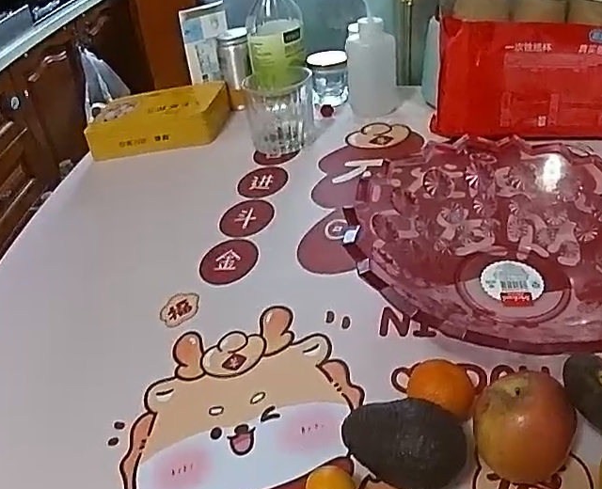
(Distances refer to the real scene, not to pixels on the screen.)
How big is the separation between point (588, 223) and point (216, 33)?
58.8 cm

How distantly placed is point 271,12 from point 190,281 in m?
0.391

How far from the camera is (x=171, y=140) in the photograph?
2.461ft

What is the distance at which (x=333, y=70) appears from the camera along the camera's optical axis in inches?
29.66

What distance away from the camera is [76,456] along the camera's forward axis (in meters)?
0.398

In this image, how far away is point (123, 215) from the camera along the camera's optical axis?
0.647 metres

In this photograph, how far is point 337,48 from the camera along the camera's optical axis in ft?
2.759

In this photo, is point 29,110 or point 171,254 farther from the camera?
point 29,110

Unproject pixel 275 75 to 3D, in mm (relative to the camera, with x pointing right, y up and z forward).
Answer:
(-42, 225, 749)

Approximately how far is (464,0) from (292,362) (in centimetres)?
42.7

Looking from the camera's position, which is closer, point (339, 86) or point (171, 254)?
point (171, 254)

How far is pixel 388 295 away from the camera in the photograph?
378mm

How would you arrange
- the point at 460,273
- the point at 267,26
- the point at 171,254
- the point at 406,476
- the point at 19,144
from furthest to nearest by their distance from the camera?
1. the point at 19,144
2. the point at 267,26
3. the point at 171,254
4. the point at 460,273
5. the point at 406,476

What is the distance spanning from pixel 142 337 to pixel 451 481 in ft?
0.943

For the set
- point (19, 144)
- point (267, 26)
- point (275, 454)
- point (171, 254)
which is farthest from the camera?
point (19, 144)

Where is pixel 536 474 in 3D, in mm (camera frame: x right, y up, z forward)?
(140, -135, 303)

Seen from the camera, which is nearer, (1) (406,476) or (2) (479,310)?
(1) (406,476)

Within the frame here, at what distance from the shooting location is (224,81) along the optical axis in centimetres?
79.7

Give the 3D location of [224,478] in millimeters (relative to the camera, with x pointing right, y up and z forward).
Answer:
(-56, -152, 364)

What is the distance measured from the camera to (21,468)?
1.309 ft

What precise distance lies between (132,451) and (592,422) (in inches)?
12.64

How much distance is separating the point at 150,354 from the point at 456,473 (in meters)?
0.273

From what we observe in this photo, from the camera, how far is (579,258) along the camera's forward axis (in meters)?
0.475
